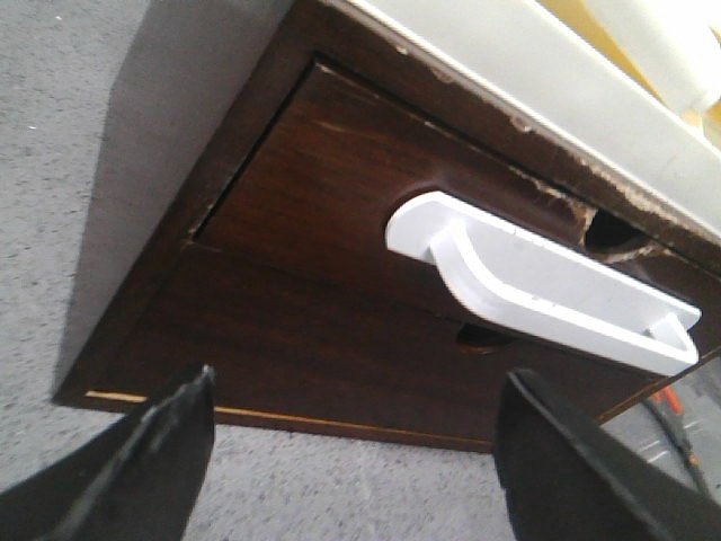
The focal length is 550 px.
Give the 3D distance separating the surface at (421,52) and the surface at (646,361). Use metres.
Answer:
around 0.195 metres
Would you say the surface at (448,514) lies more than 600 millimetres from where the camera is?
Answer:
nope
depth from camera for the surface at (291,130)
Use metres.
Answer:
around 0.163 metres
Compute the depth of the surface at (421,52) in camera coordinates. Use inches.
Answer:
around 6.3 inches
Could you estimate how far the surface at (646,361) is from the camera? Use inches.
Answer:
around 10.5 inches
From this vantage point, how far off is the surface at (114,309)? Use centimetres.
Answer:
around 20.4 centimetres
